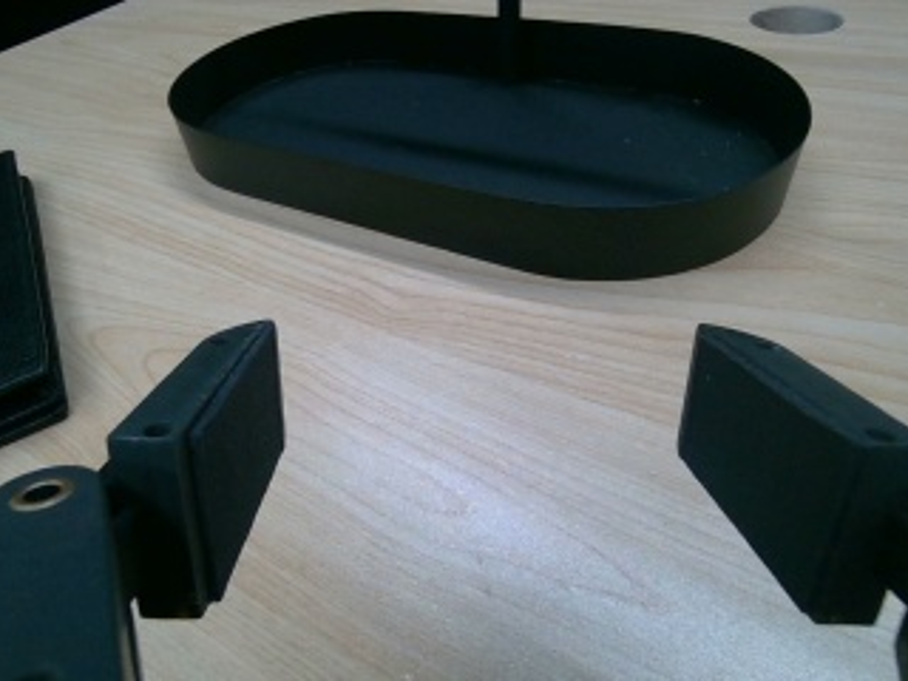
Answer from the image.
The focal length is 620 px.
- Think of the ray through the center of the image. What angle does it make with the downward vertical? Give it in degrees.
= 45
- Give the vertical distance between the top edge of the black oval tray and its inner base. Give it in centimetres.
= 3
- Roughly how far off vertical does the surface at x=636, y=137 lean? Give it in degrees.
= 89
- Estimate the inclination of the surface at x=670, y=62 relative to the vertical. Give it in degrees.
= 11
